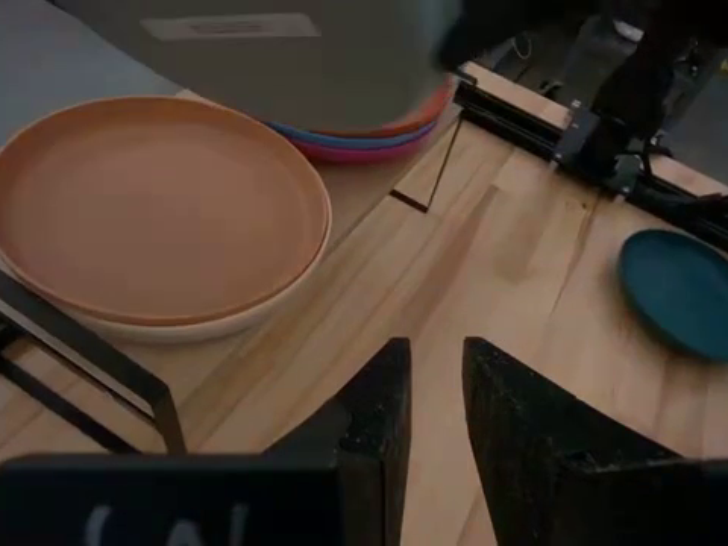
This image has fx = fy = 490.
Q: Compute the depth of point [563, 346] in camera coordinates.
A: 510 mm
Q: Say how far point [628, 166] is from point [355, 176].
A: 499 mm
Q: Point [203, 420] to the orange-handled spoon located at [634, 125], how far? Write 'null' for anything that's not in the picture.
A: null
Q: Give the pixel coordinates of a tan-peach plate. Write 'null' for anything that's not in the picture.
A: [150, 205]
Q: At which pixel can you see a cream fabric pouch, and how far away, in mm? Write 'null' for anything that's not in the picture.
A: null
